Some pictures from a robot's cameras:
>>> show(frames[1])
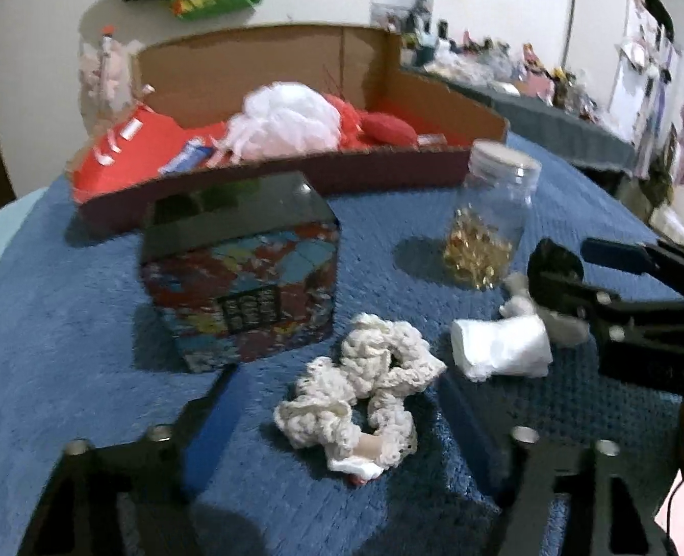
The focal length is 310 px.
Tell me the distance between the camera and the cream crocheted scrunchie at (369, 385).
11.4 centimeters
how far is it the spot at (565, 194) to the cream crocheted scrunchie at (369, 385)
35.2 centimeters
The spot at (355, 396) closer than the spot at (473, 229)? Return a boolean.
true
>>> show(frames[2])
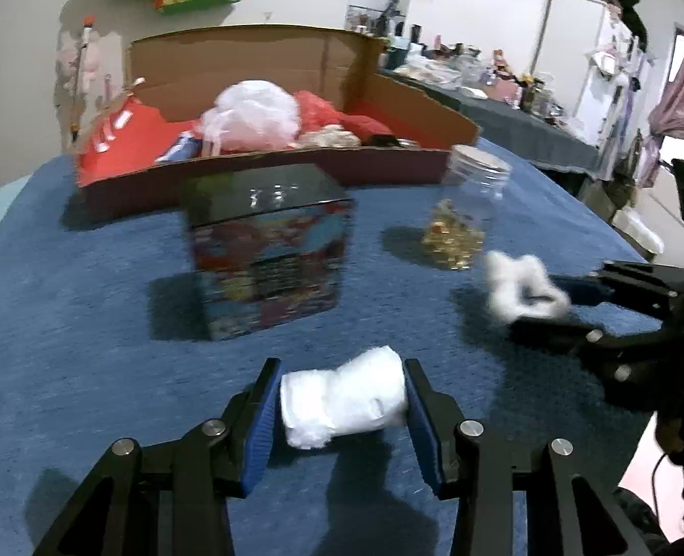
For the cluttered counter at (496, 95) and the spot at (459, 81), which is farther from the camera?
the cluttered counter at (496, 95)
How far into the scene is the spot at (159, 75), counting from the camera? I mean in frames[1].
30.1 centimeters
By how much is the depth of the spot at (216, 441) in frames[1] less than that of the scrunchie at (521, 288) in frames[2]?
8.0 centimeters
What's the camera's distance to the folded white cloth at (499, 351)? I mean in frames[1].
12.4 centimeters
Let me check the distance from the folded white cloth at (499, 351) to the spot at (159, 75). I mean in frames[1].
46.8 centimeters
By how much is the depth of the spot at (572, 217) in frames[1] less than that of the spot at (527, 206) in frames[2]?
6.3 centimeters
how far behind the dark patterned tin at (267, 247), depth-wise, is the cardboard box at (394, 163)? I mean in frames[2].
13.7 centimeters
